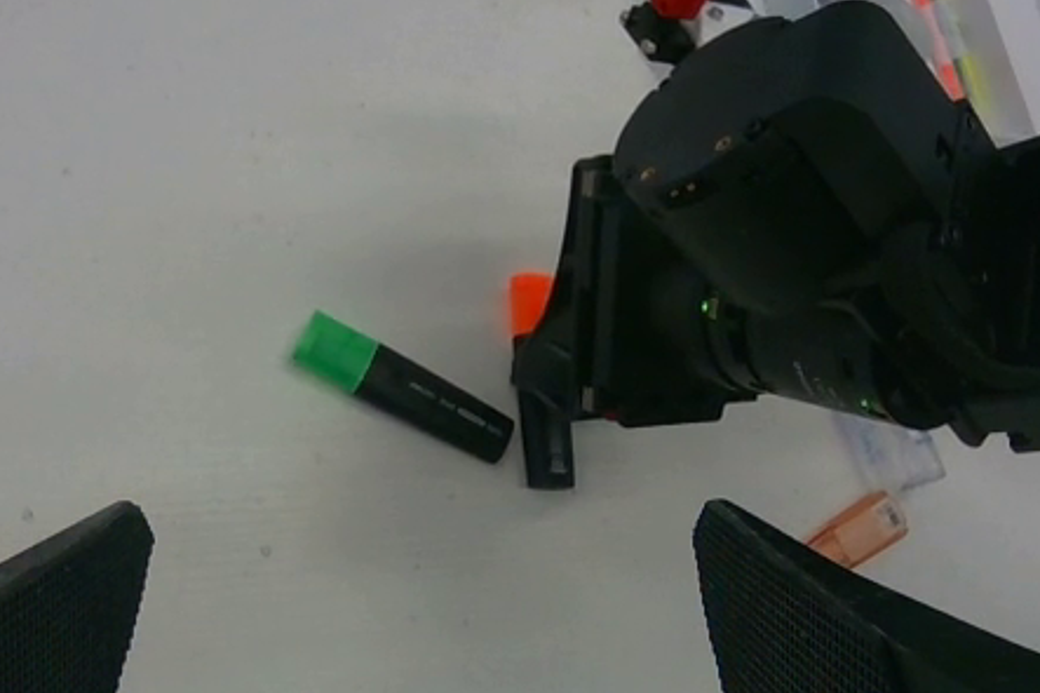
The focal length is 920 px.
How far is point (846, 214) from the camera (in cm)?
21.2
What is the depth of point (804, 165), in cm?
20.5
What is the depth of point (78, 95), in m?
0.412
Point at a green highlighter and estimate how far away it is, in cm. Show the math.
Pixel: (348, 360)
Endpoints: (301, 335), (507, 442)
Size in pixels = √((507 - 301)² + (442 - 335)²) = 232 px
Actual size ≈ 10.3 cm
Depth = focal length × actual size / size in pixels = 920 × 10.3 / 232 = 40.8 cm
